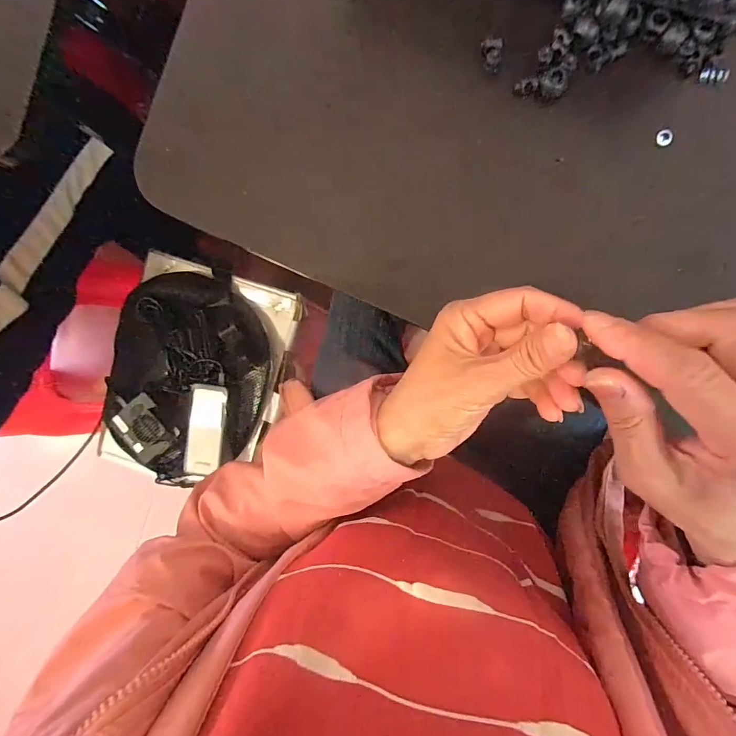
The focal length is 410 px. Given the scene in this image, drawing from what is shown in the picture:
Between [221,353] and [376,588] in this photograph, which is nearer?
[376,588]

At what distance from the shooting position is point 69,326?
1239 mm

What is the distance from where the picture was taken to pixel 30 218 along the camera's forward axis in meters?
0.547

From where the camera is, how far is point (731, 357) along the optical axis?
161 mm

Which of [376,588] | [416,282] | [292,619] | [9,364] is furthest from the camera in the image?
[9,364]

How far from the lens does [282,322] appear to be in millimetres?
598

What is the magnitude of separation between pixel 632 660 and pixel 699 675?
3.3 centimetres

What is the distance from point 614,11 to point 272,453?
0.334m

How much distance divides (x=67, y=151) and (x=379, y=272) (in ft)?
1.505

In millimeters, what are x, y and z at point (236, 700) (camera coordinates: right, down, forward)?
(-57, 145, 168)

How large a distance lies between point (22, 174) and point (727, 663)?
0.812 metres

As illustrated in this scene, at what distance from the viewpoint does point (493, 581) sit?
0.282m

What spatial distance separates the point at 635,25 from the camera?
0.835 ft

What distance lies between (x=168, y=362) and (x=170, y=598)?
402 mm

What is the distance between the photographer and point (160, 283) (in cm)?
57.7

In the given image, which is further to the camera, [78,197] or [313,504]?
[78,197]

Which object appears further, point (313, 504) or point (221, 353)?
point (221, 353)

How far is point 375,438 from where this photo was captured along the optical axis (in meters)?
0.234

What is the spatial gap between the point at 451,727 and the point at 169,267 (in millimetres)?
610

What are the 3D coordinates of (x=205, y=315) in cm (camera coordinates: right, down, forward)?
(-22.2, -6.8, 57.2)

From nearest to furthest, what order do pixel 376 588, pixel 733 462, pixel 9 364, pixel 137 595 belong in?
pixel 733 462, pixel 376 588, pixel 137 595, pixel 9 364

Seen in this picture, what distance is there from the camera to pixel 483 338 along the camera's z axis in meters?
0.232

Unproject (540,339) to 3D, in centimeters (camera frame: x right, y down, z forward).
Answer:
(8.5, -1.3, 19.8)
